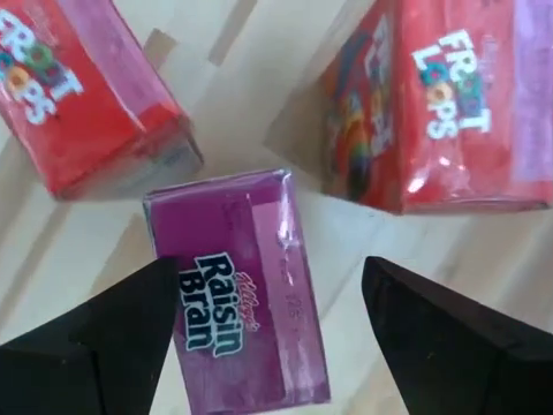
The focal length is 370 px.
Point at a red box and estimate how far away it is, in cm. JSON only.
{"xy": [97, 120], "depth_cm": 10.0}
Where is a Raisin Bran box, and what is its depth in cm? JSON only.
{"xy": [225, 224], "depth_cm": 10.4}
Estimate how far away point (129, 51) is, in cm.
10.0
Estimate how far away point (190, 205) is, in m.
0.104
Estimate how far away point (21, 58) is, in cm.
9.7
